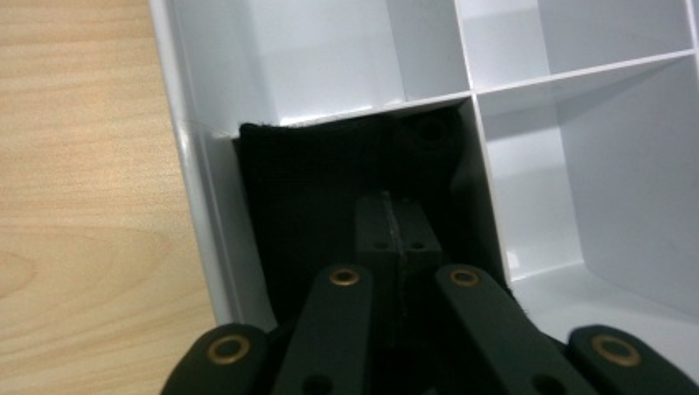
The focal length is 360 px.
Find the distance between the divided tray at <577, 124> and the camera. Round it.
5 inches
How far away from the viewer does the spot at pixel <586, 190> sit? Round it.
5 inches
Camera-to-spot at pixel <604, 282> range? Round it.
5 inches
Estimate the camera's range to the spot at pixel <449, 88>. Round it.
4 inches
